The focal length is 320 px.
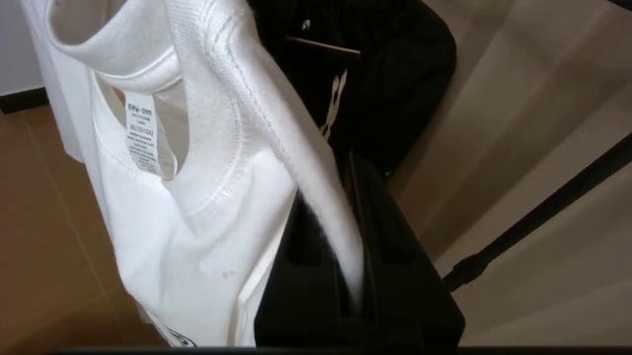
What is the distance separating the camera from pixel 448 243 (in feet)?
2.939

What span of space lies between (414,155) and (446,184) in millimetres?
117

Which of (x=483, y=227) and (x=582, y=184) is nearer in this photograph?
(x=582, y=184)

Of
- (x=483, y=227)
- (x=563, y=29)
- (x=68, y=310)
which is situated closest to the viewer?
(x=563, y=29)

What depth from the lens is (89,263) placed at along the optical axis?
113.2 cm

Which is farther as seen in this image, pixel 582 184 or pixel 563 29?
pixel 563 29

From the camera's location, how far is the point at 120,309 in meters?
1.061

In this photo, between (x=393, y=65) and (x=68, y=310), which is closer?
(x=393, y=65)

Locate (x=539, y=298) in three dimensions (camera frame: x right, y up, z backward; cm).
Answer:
(53.5, -28.7, -75.0)

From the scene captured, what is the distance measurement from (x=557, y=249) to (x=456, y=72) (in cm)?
43.9

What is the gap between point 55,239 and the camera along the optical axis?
115.7cm

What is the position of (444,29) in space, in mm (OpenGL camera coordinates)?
(226, 260, -550)

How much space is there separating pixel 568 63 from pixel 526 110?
0.103 metres

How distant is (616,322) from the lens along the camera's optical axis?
63.5 centimetres

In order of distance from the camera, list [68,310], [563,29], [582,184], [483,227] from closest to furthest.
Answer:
[582,184]
[563,29]
[483,227]
[68,310]

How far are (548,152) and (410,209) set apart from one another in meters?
0.432

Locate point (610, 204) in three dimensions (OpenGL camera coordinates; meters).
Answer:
(0.531, -0.047, -0.566)

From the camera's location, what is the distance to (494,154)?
0.694 metres

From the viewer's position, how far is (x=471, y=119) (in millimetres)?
705

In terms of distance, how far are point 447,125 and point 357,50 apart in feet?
1.121

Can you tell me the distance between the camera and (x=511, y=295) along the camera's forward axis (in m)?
0.817

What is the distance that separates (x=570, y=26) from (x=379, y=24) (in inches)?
11.95

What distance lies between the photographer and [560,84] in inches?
21.46
